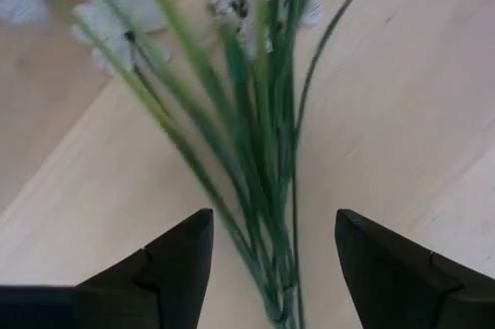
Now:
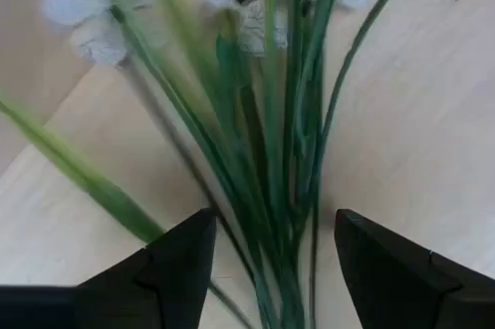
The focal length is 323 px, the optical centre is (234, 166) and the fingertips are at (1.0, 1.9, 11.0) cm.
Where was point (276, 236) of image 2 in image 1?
[272, 212]
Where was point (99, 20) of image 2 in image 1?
[115, 41]
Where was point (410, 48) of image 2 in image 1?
[359, 53]
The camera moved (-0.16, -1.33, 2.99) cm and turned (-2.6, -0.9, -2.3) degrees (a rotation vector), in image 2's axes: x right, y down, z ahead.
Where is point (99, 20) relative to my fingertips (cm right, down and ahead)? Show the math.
Match in image 1: (115, 41)
Lens distortion: small
Without the rotation = (115, 41) rotated by (2.6, 0.9, 2.3) degrees = (124, 20)
Disparity in x = 124 - 99 = 25 px
Pixels from centre = 124 - 234 = -110 px
Depth = (focal length * move right - pixels from centre * move ahead) / disparity = (323 * (-0.16) - (-110) * 2.99) / 25 = (-51.68 - (-328.9)) / 25 = 277.22 / 25 = 11.1 cm
Right of the camera = (x - centre x) * depth / focal length = (99 - 234) * 11.1 / 323 = -4.6 cm
Down from the camera = (y - centre y) * depth / focal length = (20 - 166) * 11.1 / 323 = -5.0 cm
From the fingertips = (right, down, depth) - fingertips = (-4.6, -5.0, 11.1) - (1.0, 1.9, 11.0) = (-5.6, -6.9, 0.1) cm
Would the fingertips close on that exact spot? no
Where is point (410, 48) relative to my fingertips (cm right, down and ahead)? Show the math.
Match in image 1: (359, 53)
Lens distortion: small
Without the rotation = (359, 53) rotated by (2.6, 0.9, 2.3) degrees = (372, 41)
Disparity in x = 372 - 410 = -38 px
Pixels from centre = 372 - 234 = 138 px
Depth = (focal length * move right - pixels from centre * move ahead) / disparity = (323 * (-0.16) - 138 * 2.99) / (-38) = (-51.68 - 412.62) / (-38) = -464.3 / (-38) = 12.2 cm
Right of the camera = (x - centre x) * depth / focal length = (410 - 234) * 12.2 / 323 = 6.6 cm
Down from the camera = (y - centre y) * depth / focal length = (48 - 166) * 12.2 / 323 = -4.5 cm
From the fingertips = (right, down, depth) - fingertips = (6.6, -4.5, 12.2) - (1.0, 1.9, 11.0) = (5.6, -6.4, 1.2) cm
Would the fingertips close on that exact spot? no
